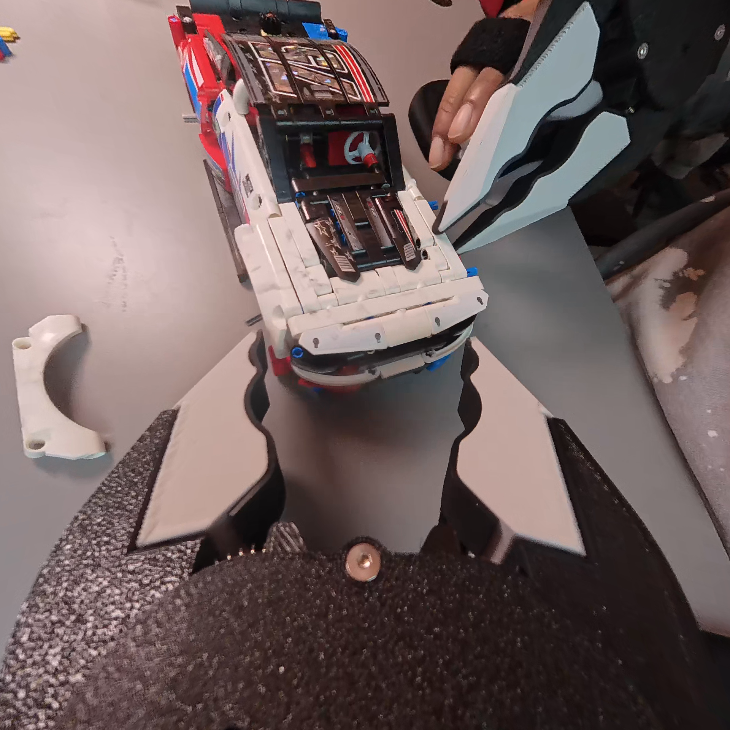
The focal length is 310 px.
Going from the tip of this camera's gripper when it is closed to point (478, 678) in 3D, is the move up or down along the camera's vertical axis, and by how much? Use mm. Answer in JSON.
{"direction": "down", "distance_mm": 55}

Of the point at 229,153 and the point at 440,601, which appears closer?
the point at 440,601

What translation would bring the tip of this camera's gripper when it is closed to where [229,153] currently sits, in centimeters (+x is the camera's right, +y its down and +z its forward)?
(-7.5, -10.2, 1.6)

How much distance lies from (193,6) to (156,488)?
0.289 meters

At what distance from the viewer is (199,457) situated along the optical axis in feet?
0.245

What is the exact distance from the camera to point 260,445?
7.8cm

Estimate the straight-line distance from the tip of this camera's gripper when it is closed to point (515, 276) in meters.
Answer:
0.149

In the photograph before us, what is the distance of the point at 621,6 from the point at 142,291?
263 millimetres

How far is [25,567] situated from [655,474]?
0.319 meters

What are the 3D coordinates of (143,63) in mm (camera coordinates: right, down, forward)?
(-173, -235, 239)

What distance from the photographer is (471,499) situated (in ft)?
0.220

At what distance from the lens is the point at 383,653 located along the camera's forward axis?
0.138 feet

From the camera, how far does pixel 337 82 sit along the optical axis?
0.158 m

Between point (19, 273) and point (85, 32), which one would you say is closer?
point (19, 273)

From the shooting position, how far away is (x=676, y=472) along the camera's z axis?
0.637ft

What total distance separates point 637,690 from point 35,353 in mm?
214

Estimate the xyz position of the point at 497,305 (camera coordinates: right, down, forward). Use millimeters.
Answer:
(95, -43, 218)

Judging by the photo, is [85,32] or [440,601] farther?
[85,32]

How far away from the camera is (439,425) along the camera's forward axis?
175mm

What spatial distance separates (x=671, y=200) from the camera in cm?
140.6

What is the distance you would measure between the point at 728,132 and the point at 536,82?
25.5cm

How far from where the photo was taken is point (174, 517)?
6.2cm

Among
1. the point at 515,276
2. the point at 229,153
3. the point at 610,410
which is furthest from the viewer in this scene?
the point at 515,276

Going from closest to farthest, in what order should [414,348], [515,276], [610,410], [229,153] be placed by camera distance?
[414,348]
[229,153]
[610,410]
[515,276]

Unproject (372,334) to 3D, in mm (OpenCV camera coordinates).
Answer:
(3, -13, 134)

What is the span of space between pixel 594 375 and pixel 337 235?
19.6 centimetres

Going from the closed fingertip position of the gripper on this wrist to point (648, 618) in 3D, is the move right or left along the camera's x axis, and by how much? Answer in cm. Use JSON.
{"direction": "right", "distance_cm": 4.5}
